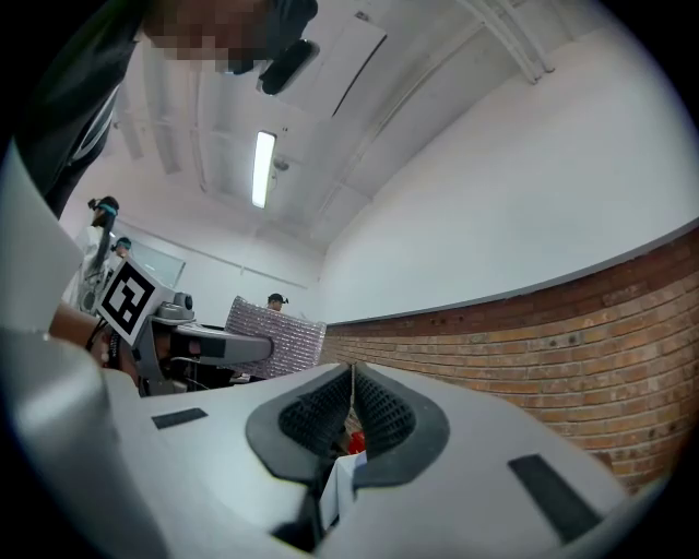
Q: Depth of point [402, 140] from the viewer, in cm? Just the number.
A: 140.0
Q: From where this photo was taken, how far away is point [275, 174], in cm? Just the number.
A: 208.0
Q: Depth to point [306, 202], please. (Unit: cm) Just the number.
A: 250.0
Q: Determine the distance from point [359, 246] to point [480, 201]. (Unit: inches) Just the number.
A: 56.7
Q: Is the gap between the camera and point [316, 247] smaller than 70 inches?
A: no
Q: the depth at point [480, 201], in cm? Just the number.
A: 77.2
